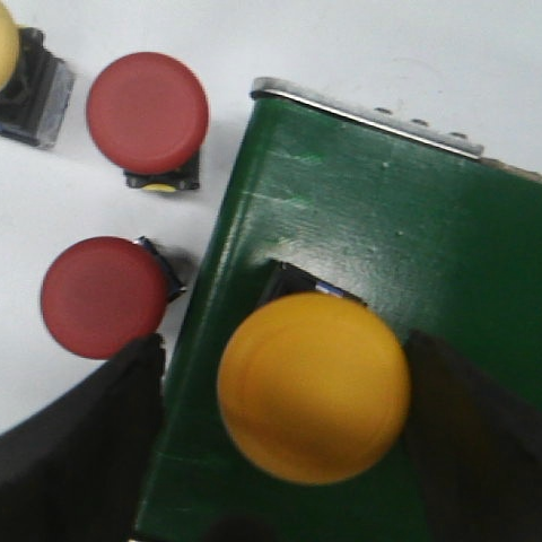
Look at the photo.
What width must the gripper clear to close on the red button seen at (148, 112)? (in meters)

0.037 meters

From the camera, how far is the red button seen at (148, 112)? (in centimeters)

17.4 centimeters

